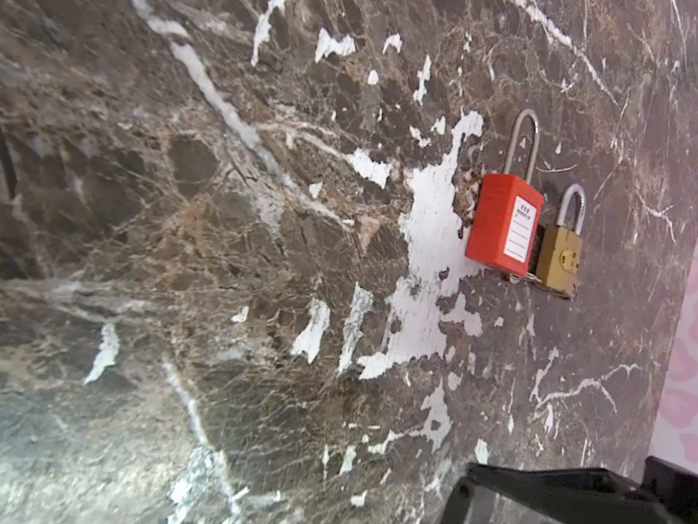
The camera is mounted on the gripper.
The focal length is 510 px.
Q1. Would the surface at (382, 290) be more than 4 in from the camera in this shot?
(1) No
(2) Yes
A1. (2) Yes

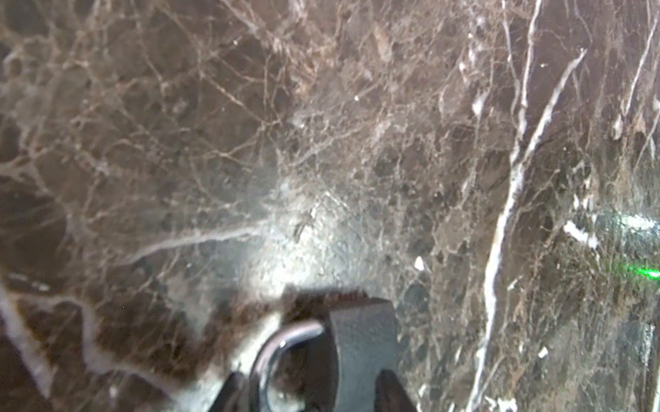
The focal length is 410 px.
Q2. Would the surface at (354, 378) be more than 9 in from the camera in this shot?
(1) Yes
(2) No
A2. (2) No

